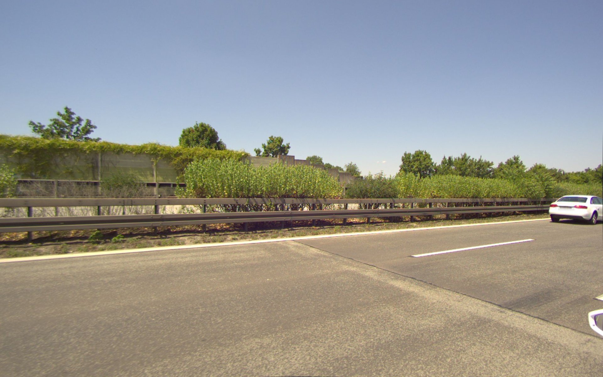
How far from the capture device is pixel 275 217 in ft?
33.3

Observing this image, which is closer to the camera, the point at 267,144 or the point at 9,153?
the point at 9,153

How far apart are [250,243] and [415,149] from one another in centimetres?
4721

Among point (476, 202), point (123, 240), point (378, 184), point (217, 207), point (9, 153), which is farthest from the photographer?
point (9, 153)

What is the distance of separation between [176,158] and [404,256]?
24.8 m

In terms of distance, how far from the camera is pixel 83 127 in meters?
29.8

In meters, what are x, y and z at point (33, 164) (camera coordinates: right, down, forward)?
(-19.74, -1.87, 22.61)

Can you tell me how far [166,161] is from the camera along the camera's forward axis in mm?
27345

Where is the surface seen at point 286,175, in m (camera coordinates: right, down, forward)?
(-0.58, -0.49, 10.63)

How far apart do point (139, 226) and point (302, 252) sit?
4304 millimetres

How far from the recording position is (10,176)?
7.93 m

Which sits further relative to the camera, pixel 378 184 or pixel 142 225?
pixel 378 184

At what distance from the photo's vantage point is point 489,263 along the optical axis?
6.50m

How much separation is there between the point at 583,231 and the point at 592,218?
6.08 metres

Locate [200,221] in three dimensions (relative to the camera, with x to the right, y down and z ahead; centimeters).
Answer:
(-297, 85, 887)

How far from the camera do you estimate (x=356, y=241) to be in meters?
9.11

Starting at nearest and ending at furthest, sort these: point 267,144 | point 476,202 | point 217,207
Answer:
point 217,207, point 476,202, point 267,144

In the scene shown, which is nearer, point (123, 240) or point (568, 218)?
point (123, 240)

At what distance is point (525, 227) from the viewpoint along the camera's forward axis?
12.8 metres

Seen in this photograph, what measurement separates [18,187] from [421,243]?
11071mm

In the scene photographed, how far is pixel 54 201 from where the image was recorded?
7326 millimetres

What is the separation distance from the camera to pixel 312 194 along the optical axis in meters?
11.2

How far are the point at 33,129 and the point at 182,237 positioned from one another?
29695 mm
